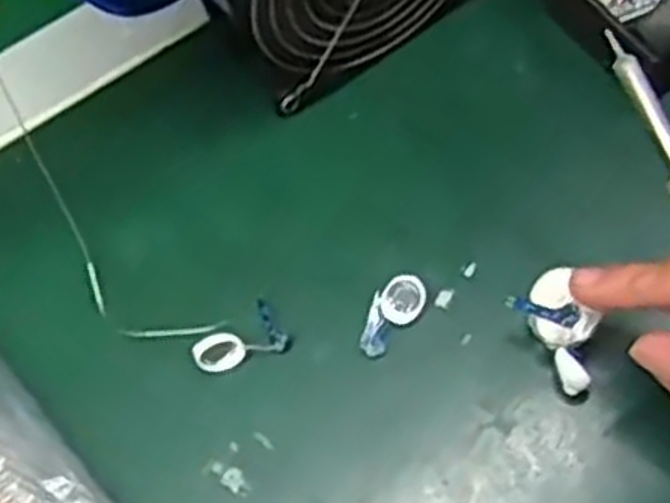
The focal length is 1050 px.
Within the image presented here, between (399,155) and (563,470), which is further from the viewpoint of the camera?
(399,155)

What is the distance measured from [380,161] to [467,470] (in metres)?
0.13

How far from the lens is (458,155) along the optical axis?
43.1cm

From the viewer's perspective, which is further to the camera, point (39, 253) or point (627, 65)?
point (39, 253)

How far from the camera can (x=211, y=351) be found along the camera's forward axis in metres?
0.40

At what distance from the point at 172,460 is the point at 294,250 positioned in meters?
0.09

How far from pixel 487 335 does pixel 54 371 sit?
0.16m

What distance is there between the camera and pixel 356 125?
0.44 metres

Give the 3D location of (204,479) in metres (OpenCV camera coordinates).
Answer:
(-0.047, 0.084, 0.390)

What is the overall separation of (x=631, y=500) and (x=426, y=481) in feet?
0.24

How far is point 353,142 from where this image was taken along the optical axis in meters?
0.43

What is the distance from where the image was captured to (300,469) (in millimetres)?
389

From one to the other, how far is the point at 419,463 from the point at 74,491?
121 millimetres

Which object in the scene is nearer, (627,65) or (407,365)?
(627,65)

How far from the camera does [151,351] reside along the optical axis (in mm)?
410

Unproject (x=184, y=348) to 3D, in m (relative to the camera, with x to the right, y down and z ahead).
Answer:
(-0.057, 0.037, 0.409)

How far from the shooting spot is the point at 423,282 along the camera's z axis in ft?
1.33

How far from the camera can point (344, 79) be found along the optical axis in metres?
0.44

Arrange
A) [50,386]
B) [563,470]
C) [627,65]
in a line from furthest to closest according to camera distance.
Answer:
[50,386], [563,470], [627,65]

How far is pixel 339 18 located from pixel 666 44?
0.13 metres

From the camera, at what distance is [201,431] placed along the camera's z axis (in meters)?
0.40

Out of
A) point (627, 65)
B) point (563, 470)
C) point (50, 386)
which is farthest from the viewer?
point (50, 386)

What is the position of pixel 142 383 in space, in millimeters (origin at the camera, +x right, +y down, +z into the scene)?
(-72, 50, 406)
